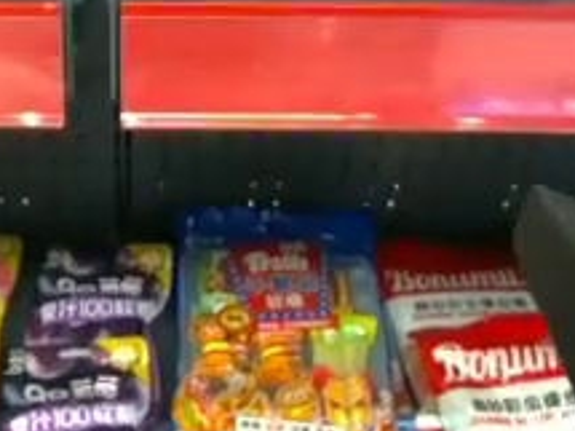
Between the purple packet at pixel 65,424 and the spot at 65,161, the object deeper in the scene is the spot at 65,161.
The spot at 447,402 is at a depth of 640 mm.
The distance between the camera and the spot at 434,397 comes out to 646 mm.
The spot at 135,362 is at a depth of 636 mm.
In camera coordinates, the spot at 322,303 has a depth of 676 mm.
